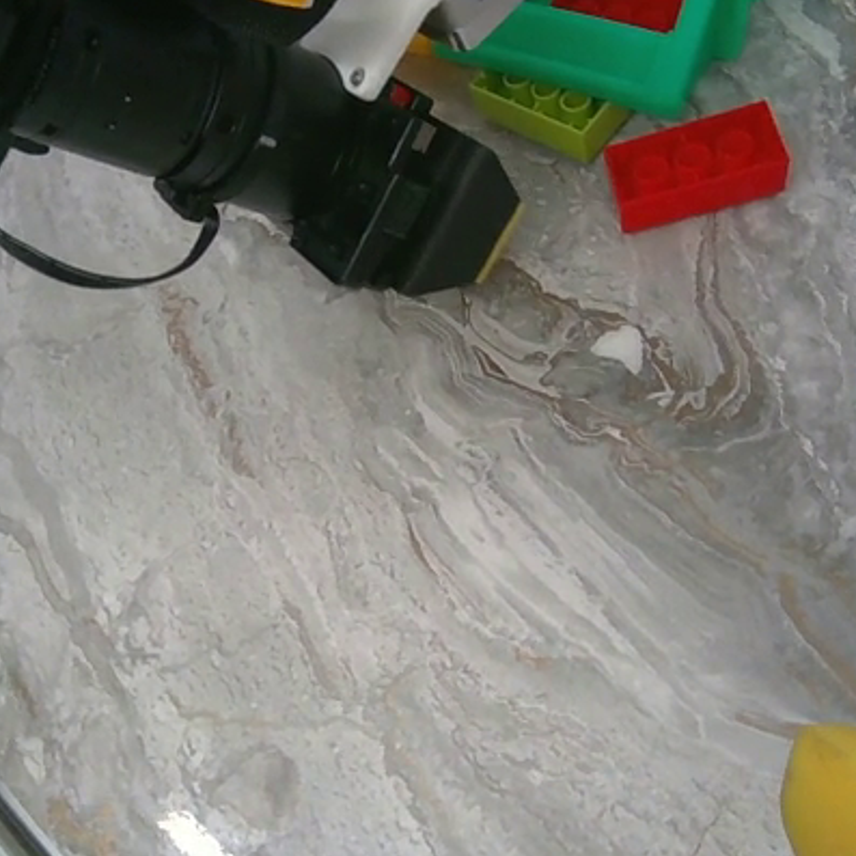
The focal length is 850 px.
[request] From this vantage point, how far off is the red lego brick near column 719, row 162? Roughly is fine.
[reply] ~0.33 m.
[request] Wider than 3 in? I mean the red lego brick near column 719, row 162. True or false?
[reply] False.
